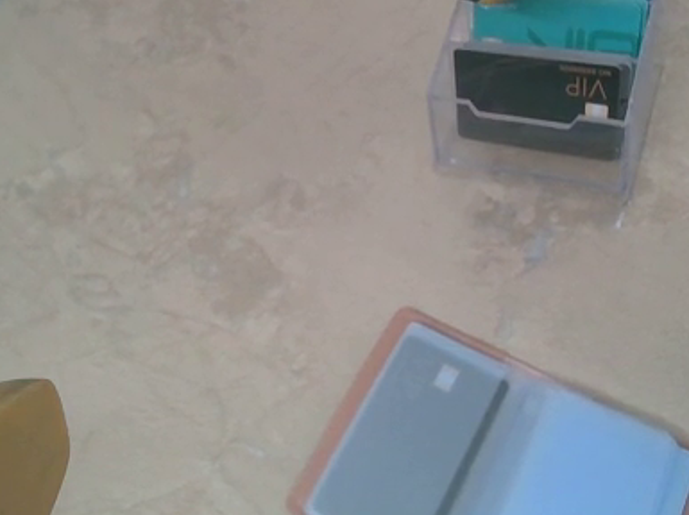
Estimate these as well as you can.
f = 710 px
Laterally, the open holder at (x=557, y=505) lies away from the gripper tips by 6 centimeters right.
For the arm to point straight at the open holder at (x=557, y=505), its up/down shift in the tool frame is 17 centimeters down.
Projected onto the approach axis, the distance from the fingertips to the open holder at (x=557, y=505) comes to 12 centimeters.
